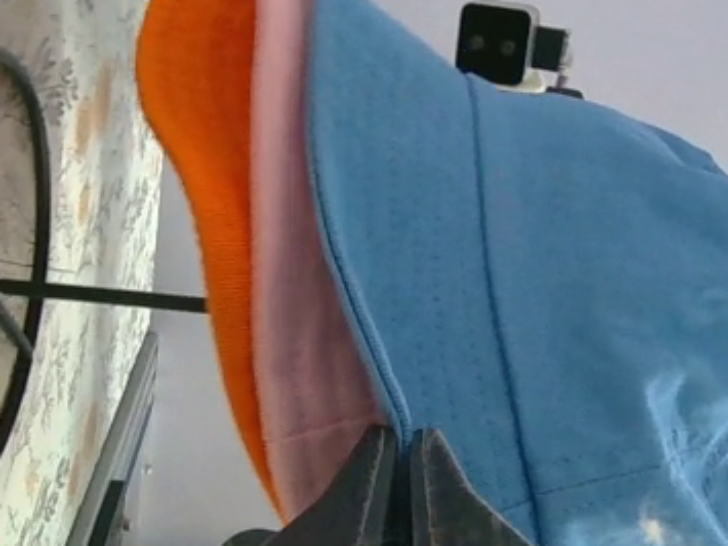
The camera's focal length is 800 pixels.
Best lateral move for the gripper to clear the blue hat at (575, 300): left.
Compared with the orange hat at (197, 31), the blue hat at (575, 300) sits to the right in the photo.
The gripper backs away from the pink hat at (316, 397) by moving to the right.
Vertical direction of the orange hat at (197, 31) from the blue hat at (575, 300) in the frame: up
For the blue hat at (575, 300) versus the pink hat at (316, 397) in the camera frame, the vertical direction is up.
